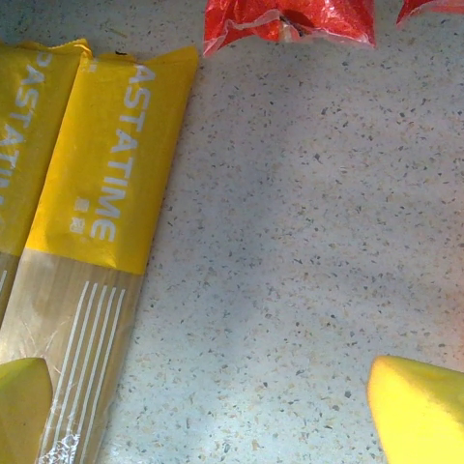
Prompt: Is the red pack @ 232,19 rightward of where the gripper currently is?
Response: yes

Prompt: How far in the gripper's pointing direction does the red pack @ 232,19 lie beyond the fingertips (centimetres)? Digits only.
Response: 14.0

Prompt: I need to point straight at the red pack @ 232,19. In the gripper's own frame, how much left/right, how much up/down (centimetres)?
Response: 1.2 to the right / 8.5 up

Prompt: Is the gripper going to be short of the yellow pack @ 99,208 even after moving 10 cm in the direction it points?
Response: yes

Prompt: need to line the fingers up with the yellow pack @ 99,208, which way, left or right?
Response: left

